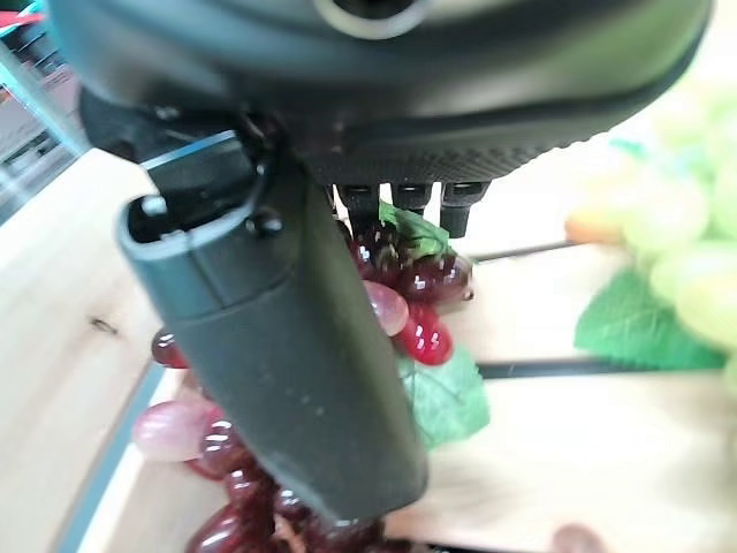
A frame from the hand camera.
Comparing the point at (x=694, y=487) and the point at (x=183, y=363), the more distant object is the point at (x=183, y=363).
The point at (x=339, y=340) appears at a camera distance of 2.5 inches.
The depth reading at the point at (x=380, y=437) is 2.9 inches.
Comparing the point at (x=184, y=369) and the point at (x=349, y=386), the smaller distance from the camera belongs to the point at (x=349, y=386).
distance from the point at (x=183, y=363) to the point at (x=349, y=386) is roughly 4.3 inches
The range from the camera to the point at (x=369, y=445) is 2.9 inches.
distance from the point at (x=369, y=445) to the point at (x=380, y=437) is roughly 0.1 inches
